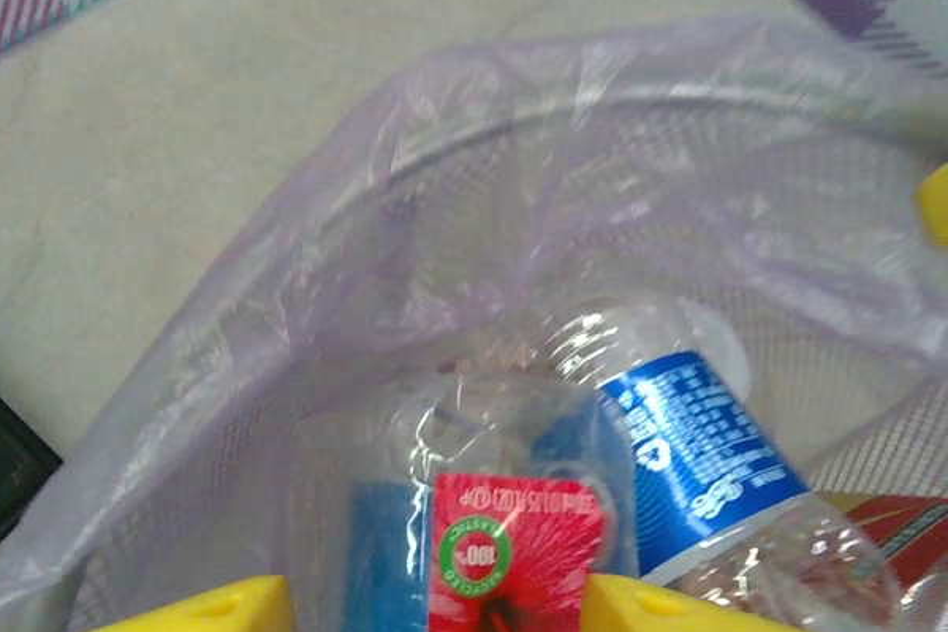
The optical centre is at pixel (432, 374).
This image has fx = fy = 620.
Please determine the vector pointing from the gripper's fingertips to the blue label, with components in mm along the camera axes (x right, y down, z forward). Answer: (57, -18, 43)
